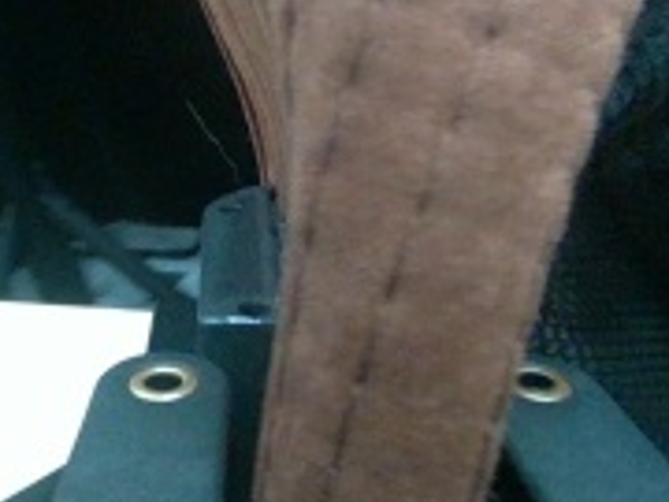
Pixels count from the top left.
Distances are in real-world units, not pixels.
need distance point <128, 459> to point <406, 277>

0.028 m

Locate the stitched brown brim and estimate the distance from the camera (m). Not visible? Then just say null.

<406, 158>, 0.058 m

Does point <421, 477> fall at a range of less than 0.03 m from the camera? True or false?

false

